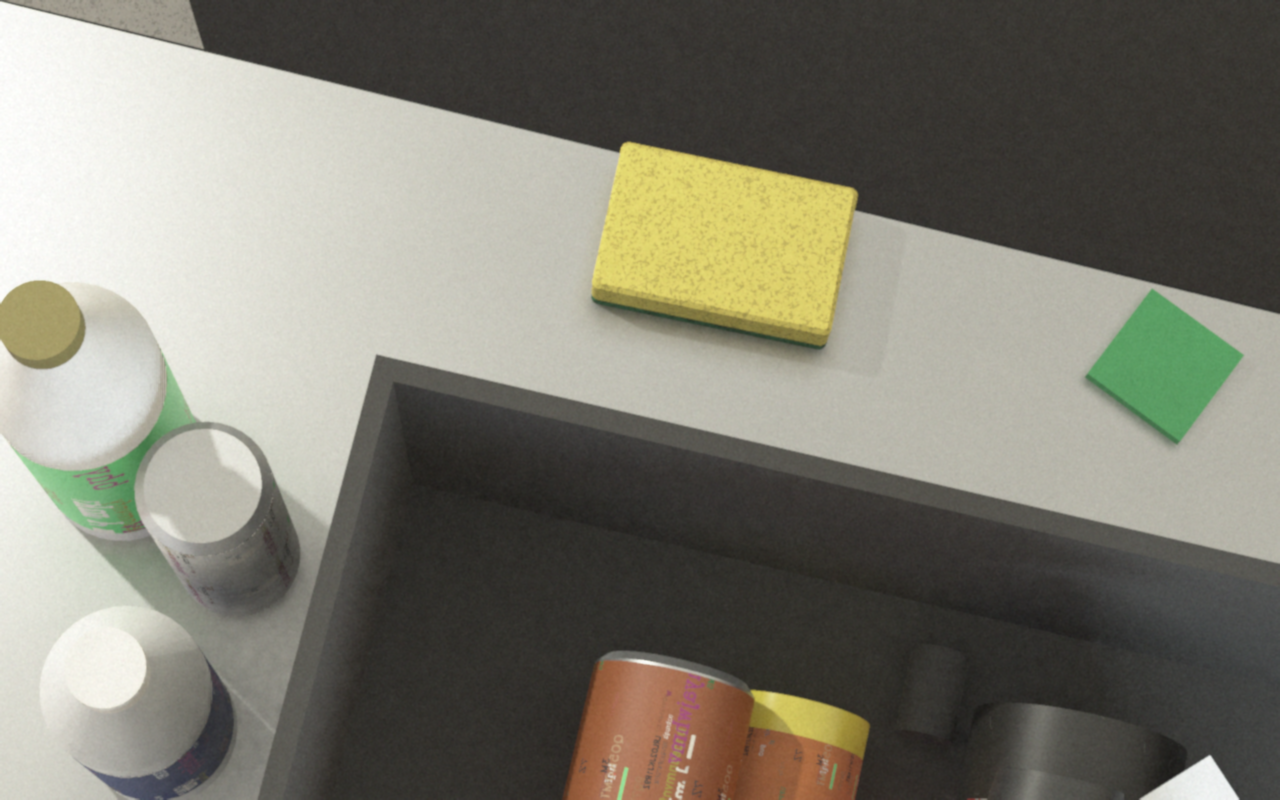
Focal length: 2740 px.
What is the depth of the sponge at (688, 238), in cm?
120.0
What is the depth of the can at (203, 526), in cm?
103.8
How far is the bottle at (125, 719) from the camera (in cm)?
103.0
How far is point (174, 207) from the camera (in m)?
1.218
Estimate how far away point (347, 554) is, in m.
1.008
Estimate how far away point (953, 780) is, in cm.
116.1
